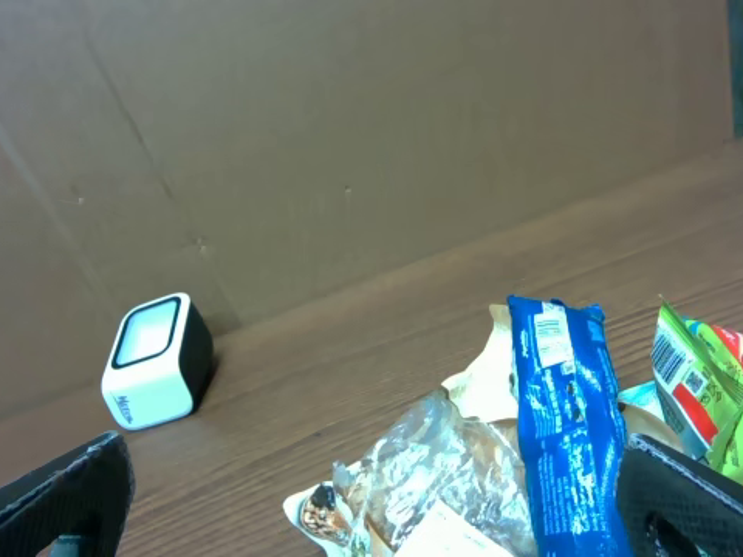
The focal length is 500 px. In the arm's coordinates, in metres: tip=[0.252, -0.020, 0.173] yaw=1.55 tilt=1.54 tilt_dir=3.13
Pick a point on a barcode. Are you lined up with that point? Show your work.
Barcode: pixel (666, 355)
Where the gripper would land if it went straight down: below the picture
Offset right in the picture ≈ 0.119 m
Offset up in the picture ≈ 0.153 m
Picture right, in the arm's axes = (cos(yaw), sin(yaw)) = (cos(1.55), sin(1.55)) = (0.021, 1.000)
Picture up, in the arm's axes = (-sin(yaw), cos(yaw)) = (-1.000, 0.021)
Move = offset right × picture right + offset up × picture up = 0.119 × (0.021, 1.000) + 0.153 × (-1.000, 0.021) = (-0.151, 0.122) m
New position = tip + move = (0.252, -0.020) + (-0.151, 0.122) = (0.101, 0.102) m
Length of the move = √((-0.151)² + 0.122²) = 0.194 m
Lined up (within 0.02 m)? 0.194 ≥ 0.02, so no
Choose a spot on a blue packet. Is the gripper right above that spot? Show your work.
Blue packet: pixel (570, 420)
Where the gripper would land if it went straight down: below the picture
Offset right in the picture ≈ 0.057 m
Offset up in the picture ≈ 0.119 m
Picture right, in the arm's axes = (cos(yaw), sin(yaw)) = (cos(1.55), sin(1.55)) = (0.021, 1.000)
Picture up, in the arm's axes = (-sin(yaw), cos(yaw)) = (-1.000, 0.021)
Move = offset right × picture right + offset up × picture up = 0.057 × (0.021, 1.000) + 0.119 × (-1.000, 0.021) = (-0.118, 0.059) m
New position = tip + move = (0.252, -0.020) + (-0.118, 0.059) = (0.134, 0.039) m
Length of the move = √((-0.118)² + 0.059²) = 0.132 m
Lined up (within 0.02 m)? 0.132 ≥ 0.02, so no
